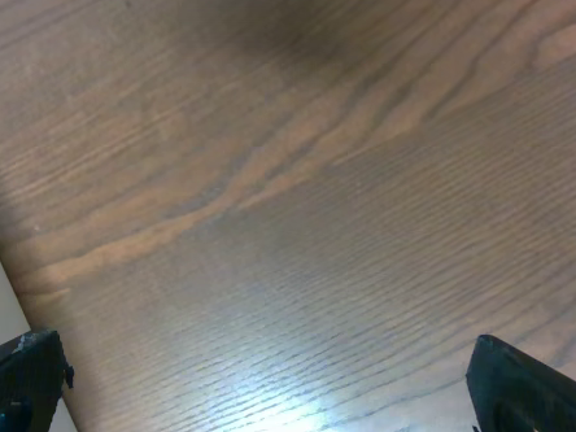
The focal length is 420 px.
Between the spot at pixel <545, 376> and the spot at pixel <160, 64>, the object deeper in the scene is the spot at pixel <160, 64>.
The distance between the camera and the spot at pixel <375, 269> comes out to 11.5 inches.
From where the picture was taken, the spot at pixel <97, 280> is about 12.0 inches away.
